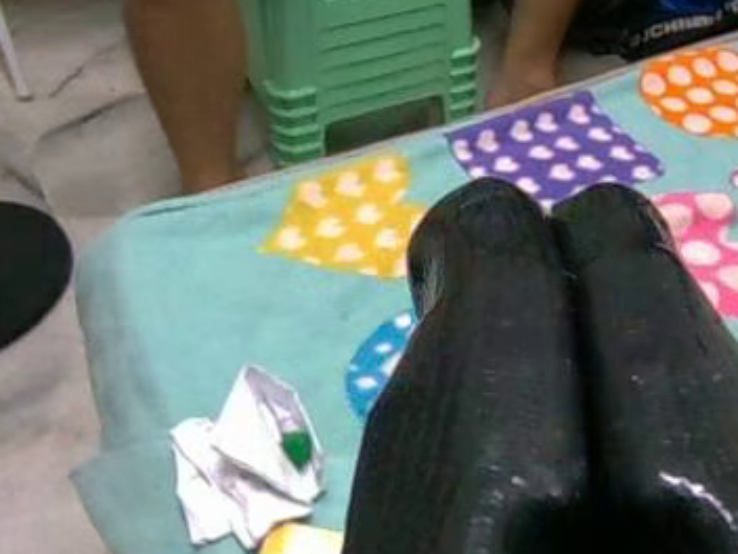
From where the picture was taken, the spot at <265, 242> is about 59.5 cm away.
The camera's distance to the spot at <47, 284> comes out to 112.2 cm.
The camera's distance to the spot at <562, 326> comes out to 6.8 cm.
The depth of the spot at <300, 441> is 46.3 cm.
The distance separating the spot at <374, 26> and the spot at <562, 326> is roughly 110.3 cm.
